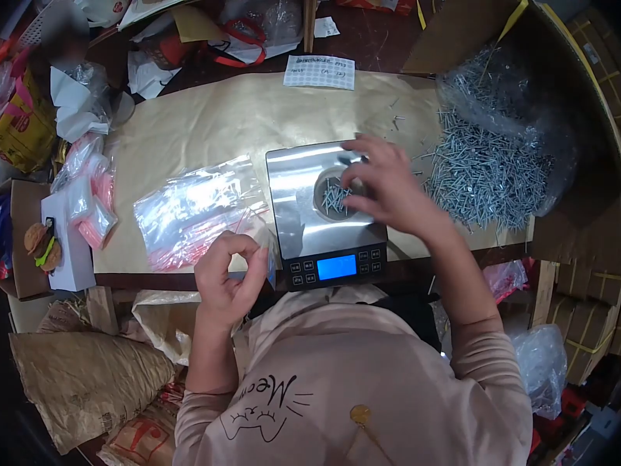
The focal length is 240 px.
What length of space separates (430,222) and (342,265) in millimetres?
162

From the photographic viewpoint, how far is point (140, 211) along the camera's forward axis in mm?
350

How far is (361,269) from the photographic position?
14.60 inches

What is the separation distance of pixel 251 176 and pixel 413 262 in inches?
12.27

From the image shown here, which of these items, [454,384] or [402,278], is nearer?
[454,384]

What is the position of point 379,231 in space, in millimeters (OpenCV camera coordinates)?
(102, -2, 346)

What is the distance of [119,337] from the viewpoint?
0.490 m

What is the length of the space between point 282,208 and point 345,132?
171 millimetres

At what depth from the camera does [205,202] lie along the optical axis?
14.09 inches

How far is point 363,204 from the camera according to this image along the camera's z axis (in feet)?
0.942

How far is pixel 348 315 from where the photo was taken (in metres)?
0.341

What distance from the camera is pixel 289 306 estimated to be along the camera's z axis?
1.263 ft

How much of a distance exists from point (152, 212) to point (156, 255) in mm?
74

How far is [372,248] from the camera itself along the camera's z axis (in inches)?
14.33

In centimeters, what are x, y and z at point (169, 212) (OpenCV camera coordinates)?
(-23.8, -3.4, 35.2)

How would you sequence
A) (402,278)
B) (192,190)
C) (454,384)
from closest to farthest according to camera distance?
(454,384) → (192,190) → (402,278)

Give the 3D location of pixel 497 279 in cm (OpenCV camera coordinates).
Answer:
(54.9, 13.6, 53.0)

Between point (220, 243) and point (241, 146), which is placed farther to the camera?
point (241, 146)

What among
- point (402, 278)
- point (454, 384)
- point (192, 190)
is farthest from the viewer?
point (402, 278)

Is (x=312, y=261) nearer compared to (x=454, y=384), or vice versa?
(x=454, y=384)

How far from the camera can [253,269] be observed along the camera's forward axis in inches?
8.69

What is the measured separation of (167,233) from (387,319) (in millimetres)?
385

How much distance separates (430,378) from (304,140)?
37.3cm
